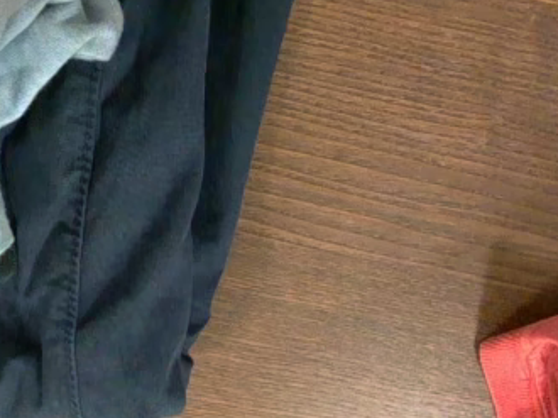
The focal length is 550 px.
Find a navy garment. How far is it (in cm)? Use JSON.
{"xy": [60, 339], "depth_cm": 18.2}
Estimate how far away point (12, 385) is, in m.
0.192
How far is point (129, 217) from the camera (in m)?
0.176
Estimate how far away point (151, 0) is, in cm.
16.4
